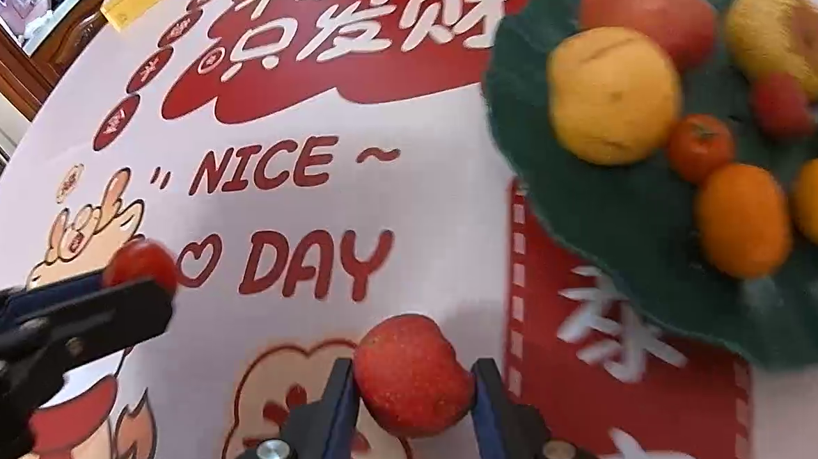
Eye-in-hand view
**If you crop this photo a little at a time from the top edge, which of the yellow citrus seen at <612, 94> or the red strawberry seen at <411, 373> gets cut off first?**
the yellow citrus

**Which way do you tap the red strawberry seen at <411, 373>, left or right in this view, to close the gap between it and the apple seen at <649, 7>?**
right

**Should a gripper that must stay clear of the red strawberry seen at <411, 373> avoid moving left from the apple seen at <649, 7>, as seen by the camera?**
yes

**Which of the image's two halves, left or right, should you print if you want the yellow citrus seen at <612, 94> in the print?**
right

